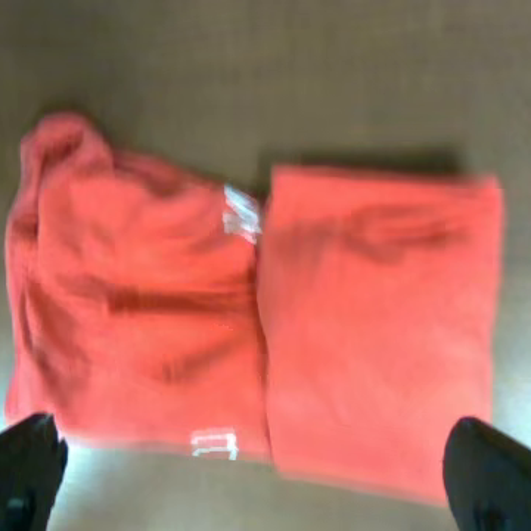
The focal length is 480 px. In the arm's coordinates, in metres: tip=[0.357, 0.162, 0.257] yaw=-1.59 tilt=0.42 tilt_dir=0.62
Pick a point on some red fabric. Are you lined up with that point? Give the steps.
Red fabric: at (379, 270)
Where the gripper would land: (344, 283)
Error right in the image ≈ 0.022 m
Error up in the image ≈ 0.009 m
Image right, in the arm's axes = (cos(yaw), sin(yaw)) = (cos(-1.59), sin(-1.59)) = (-0.019, -1.000)
Image up, in the arm's axes = (-sin(yaw), cos(yaw)) = (1.000, -0.019)
Move = error right · image right + error up · image up = 0.022 · (-0.019, -1.000) + 0.009 · (1.000, -0.019) = (0.009, -0.022) m
Target = tip + move = (0.357, 0.162) + (0.009, -0.022) = (0.366, 0.140) m
Length of the move = √(0.009² + (-0.022)²) = 0.024 m
Lined up (within 0.02 m)? 0.024 ≥ 0.02, so no
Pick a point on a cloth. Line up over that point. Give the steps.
Cloth: at (140, 362)
Where the gripper would land: (344, 283)
Error right in the image ≈ -0.164 m
Error up in the image ≈ -0.074 m
Image right, in the arm's axes = (cos(yaw), sin(yaw)) = (cos(-1.59), sin(-1.59)) = (-0.019, -1.000)
Image up, in the arm's axes = (-sin(yaw), cos(yaw)) = (1.000, -0.019)
Move = error right · image right + error up · image up = -0.164 · (-0.019, -1.000) + (-0.074) · (1.000, -0.019) = (-0.071, 0.165) m
Target = tip + move = (0.357, 0.162) + (-0.071, 0.165) = (0.286, 0.327) m
Length of the move = √((-0.071)² + 0.165²) = 0.180 m
Lined up before the move (within 0.02 m)? 0.180 ≥ 0.02, so no
